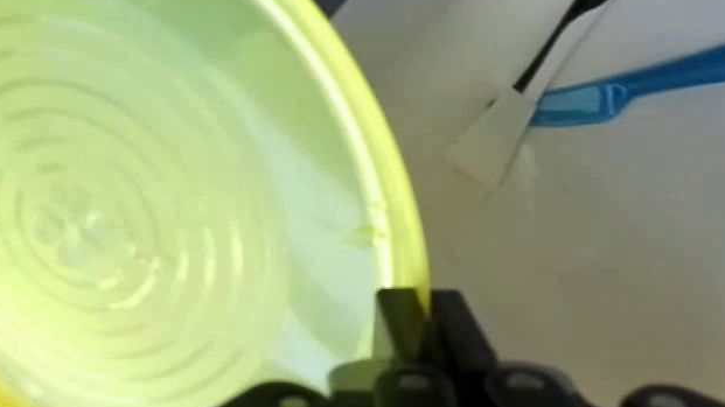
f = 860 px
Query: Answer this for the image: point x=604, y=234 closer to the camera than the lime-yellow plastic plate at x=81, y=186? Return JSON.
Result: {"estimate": false}
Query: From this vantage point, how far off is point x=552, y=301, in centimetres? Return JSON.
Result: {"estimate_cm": 55.0}
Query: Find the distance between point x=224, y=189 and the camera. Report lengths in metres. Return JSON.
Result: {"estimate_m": 0.192}
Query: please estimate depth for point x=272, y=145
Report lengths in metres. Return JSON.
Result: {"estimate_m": 0.182}
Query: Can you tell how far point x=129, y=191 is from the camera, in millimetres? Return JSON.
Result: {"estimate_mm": 199}
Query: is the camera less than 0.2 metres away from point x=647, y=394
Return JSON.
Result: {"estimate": true}
